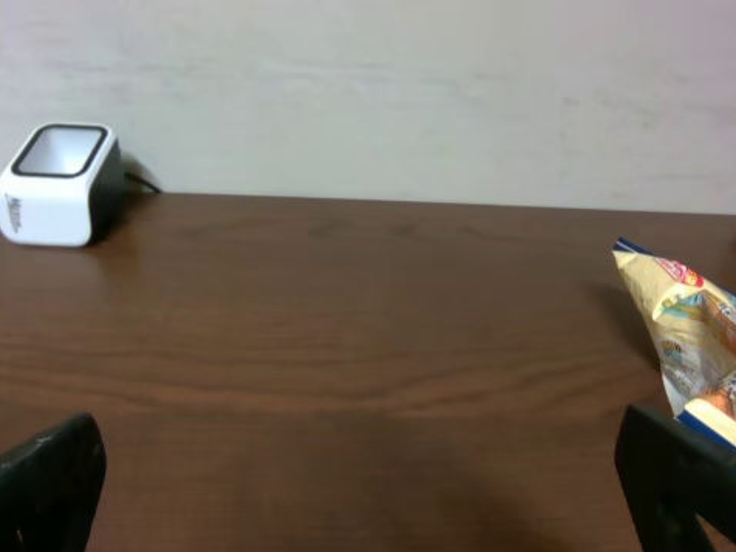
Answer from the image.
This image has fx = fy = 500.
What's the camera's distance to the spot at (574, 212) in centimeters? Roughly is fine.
64 cm.
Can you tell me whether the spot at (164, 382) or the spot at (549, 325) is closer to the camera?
The spot at (164, 382).
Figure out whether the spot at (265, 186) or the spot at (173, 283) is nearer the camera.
The spot at (173, 283).
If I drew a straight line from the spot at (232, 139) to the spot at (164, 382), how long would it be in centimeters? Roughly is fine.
33 cm.
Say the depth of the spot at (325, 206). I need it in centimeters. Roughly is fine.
60 cm.
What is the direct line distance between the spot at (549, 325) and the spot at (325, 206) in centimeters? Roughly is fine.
29 cm.
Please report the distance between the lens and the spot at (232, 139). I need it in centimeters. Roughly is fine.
57 cm.
